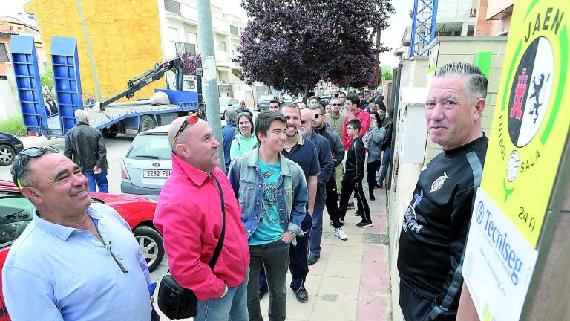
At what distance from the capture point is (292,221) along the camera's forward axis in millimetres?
2613

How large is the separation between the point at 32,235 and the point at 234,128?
4161mm

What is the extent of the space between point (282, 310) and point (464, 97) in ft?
7.22

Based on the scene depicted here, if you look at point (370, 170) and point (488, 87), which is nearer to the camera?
point (488, 87)

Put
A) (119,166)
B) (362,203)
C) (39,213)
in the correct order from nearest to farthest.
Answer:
(39,213)
(362,203)
(119,166)

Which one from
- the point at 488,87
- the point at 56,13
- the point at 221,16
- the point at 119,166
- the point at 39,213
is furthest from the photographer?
the point at 221,16

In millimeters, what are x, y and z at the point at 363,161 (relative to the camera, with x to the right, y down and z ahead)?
(1203, 17, 4781)

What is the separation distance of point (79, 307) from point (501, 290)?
172 centimetres

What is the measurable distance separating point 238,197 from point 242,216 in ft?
0.53

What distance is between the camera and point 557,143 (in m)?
0.50

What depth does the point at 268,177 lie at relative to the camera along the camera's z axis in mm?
2492

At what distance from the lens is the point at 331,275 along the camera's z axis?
3.80 metres

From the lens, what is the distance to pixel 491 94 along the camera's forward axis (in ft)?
6.97

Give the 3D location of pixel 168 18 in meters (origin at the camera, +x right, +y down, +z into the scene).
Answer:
(-10.31, -12.61, 27.61)

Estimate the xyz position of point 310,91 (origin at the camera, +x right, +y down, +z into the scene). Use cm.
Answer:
(119, -322, 1444)

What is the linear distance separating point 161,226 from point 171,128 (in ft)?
1.94

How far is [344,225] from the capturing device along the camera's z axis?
16.9 feet

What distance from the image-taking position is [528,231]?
57cm

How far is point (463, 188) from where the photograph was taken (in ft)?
4.00

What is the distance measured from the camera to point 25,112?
36.1 ft

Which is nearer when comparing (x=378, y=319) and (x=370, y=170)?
(x=378, y=319)

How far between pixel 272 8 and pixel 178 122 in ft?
35.6

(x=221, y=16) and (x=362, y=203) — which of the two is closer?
(x=362, y=203)
